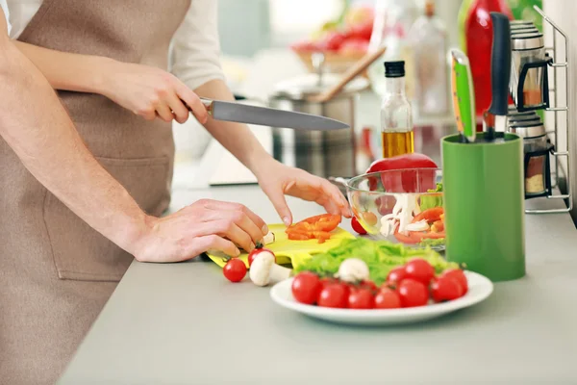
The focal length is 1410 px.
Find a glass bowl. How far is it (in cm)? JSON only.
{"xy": [400, 206], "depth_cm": 187.2}
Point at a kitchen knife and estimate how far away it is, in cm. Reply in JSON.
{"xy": [269, 115], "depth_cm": 201.4}
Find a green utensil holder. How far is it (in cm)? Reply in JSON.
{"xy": [485, 204], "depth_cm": 171.2}
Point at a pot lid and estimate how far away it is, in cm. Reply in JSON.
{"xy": [315, 86], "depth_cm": 300.9}
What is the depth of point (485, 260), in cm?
173.7
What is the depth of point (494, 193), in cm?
171.0
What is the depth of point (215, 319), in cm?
168.1
